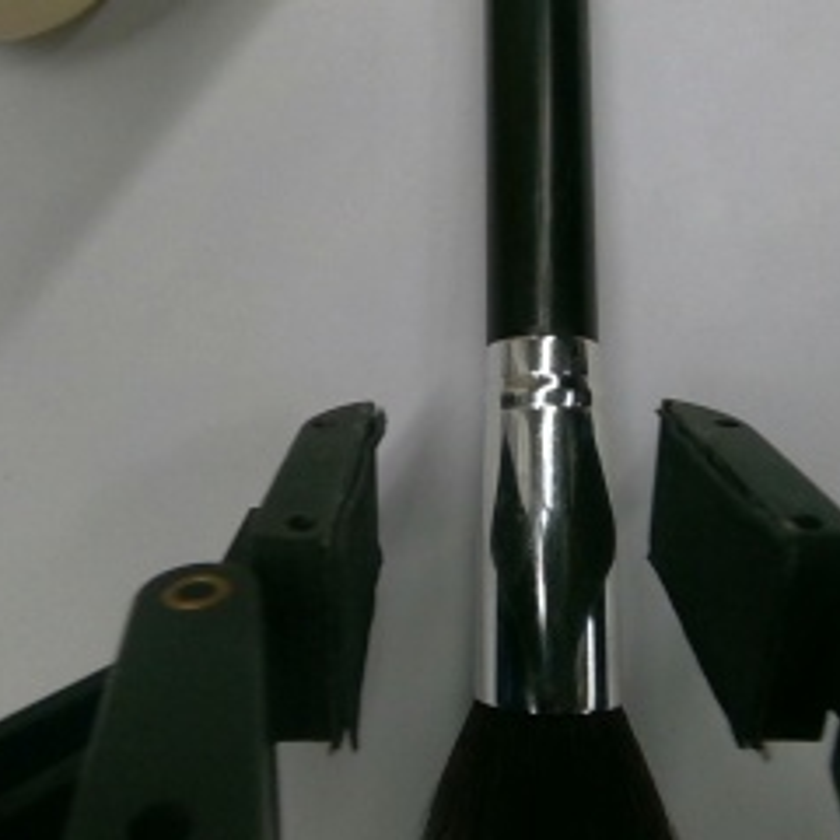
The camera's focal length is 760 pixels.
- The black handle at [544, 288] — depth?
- About 4.1 inches.
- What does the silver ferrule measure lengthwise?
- About 1.8 inches.
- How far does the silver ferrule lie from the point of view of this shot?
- About 3.4 inches.
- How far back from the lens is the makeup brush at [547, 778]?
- About 3.2 inches.
